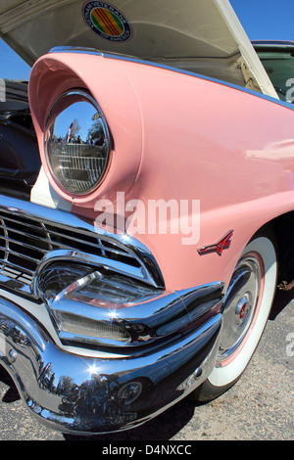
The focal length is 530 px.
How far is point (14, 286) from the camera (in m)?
1.212
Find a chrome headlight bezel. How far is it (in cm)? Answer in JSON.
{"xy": [107, 145], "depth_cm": 99.2}
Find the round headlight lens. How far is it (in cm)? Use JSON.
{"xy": [76, 143], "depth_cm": 103.7}
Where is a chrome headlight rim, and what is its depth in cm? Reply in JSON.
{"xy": [108, 139], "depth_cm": 98.5}
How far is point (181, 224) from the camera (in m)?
1.084
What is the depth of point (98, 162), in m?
1.015
